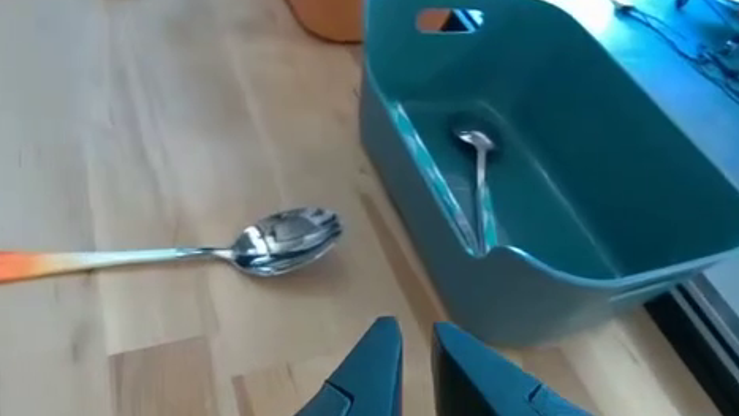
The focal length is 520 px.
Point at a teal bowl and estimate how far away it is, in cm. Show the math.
Position in the image: (608, 204)
Edge pixels: (393, 204), (633, 82)
Span in pixels = √((633 − 393)² + (204 − 82)²) = 269 px
True span ≈ 15.1 cm
Depth = focal length × true span / span in pixels = 520 × 15.1 / 269 = 29.2 cm
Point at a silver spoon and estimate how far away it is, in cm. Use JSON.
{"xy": [480, 163], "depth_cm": 31.9}
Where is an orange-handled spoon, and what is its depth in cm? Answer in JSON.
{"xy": [125, 255], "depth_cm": 23.0}
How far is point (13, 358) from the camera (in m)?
0.194
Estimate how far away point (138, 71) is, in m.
0.305
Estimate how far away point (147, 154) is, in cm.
27.0
